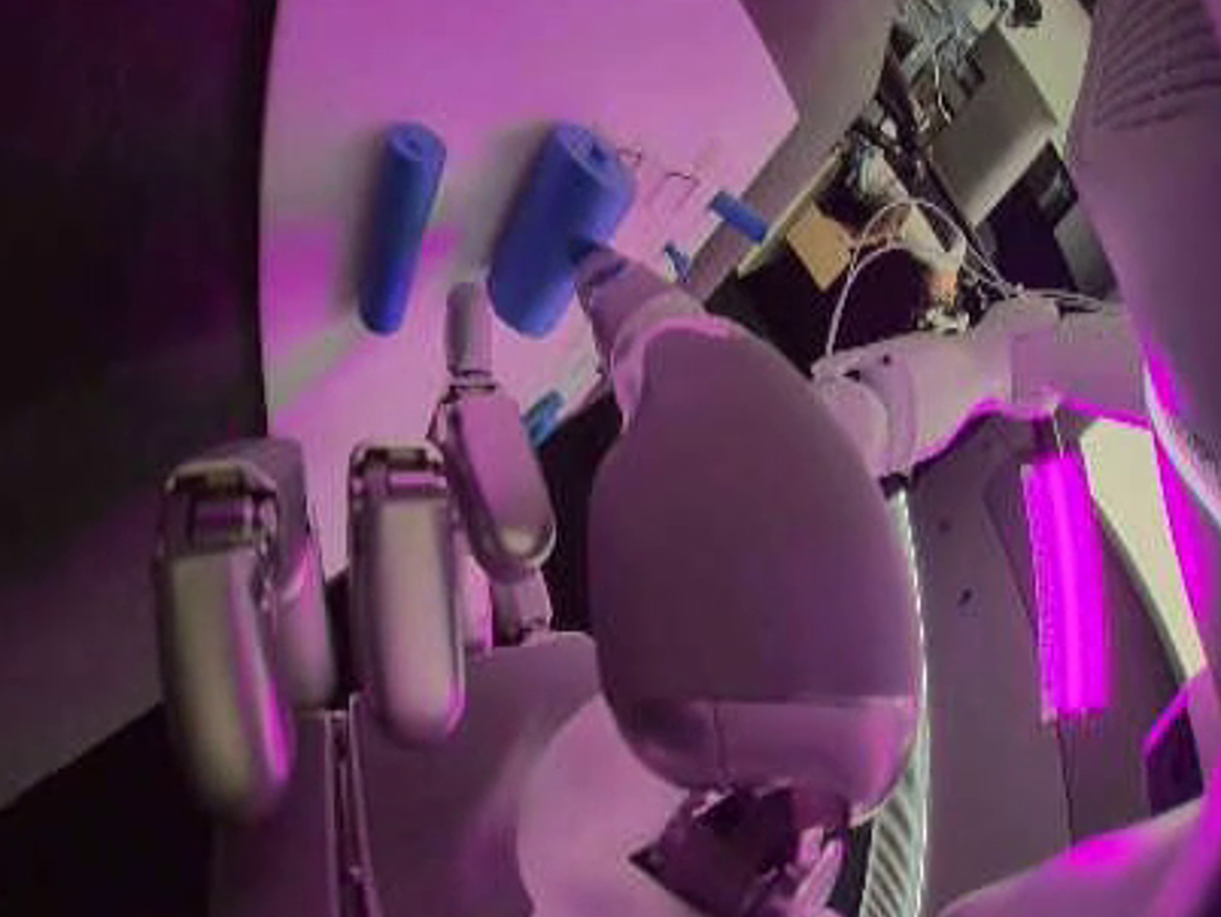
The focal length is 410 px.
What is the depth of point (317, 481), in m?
0.17
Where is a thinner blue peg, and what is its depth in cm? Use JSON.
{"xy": [396, 223], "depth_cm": 8.9}
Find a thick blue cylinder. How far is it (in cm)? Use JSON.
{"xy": [557, 229], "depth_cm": 12.8}
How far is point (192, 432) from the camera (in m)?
0.10
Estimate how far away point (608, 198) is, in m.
0.12
